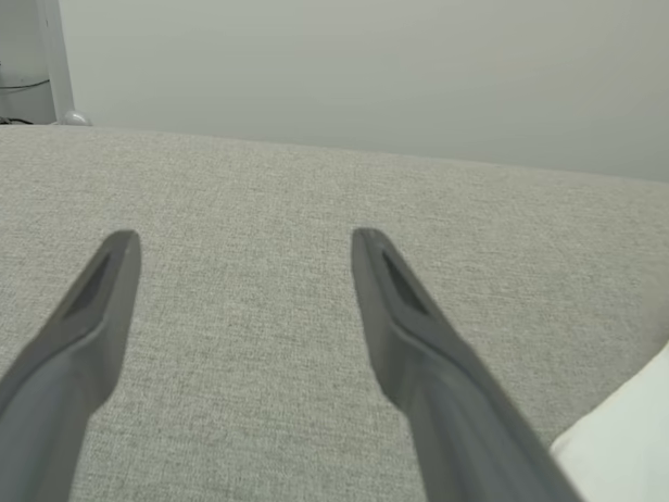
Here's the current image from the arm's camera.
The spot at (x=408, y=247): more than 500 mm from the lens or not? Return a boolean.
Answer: False
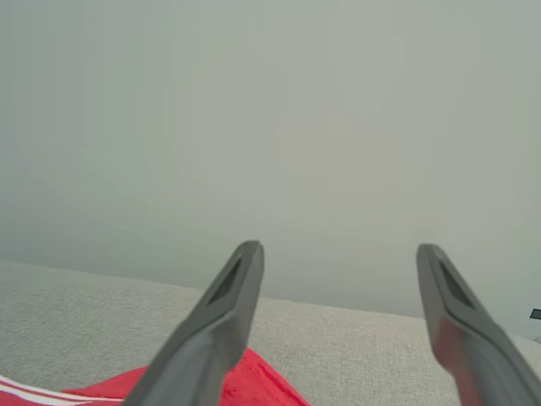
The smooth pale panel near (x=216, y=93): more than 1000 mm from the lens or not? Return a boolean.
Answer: False
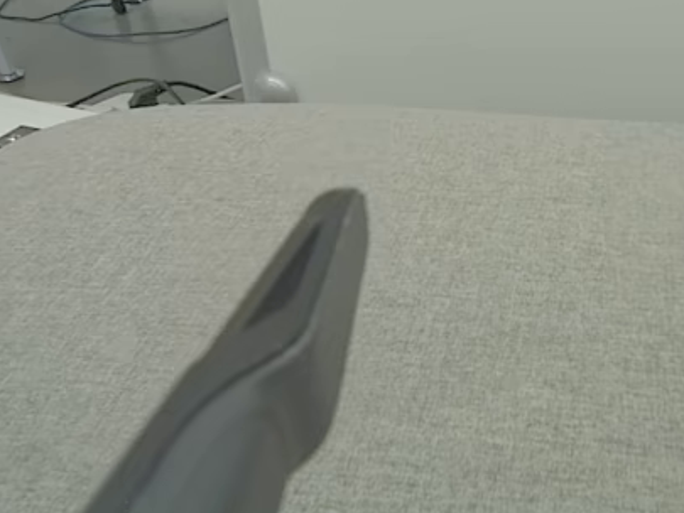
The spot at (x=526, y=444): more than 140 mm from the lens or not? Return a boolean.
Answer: True
